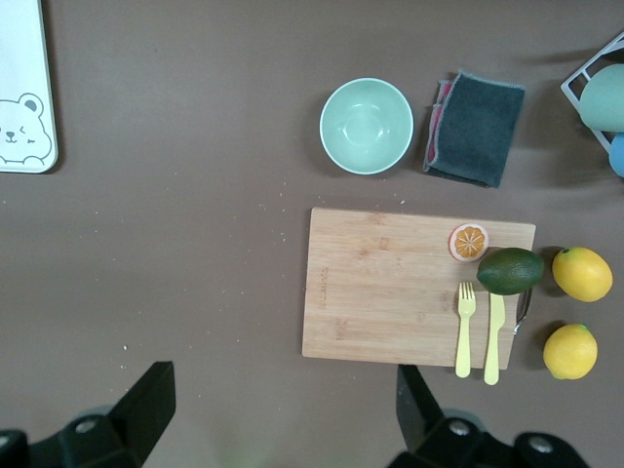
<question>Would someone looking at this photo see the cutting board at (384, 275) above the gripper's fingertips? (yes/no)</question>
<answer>yes</answer>
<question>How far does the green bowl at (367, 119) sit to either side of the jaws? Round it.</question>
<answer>0.09 metres right</answer>
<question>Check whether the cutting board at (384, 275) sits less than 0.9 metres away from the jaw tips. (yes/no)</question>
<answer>yes</answer>
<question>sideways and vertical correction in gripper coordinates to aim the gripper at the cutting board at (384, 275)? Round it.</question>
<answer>0.12 metres right, 0.05 metres down</answer>
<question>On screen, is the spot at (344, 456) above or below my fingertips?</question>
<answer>below</answer>
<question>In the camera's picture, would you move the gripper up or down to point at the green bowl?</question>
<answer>up</answer>
